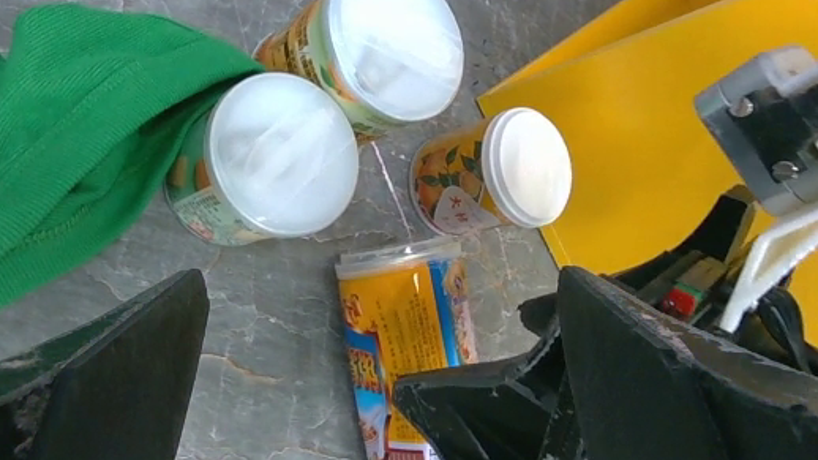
[request] Is the green cloth at <18, 141> left or right of the robot hand? Tell me briefly.
[reply] Left, I think.
[request] how far forward along the gripper's axis is the green cloth at <18, 141> relative to the finger tips
Tell me briefly.
[reply] 8.0 centimetres from the fingertips.
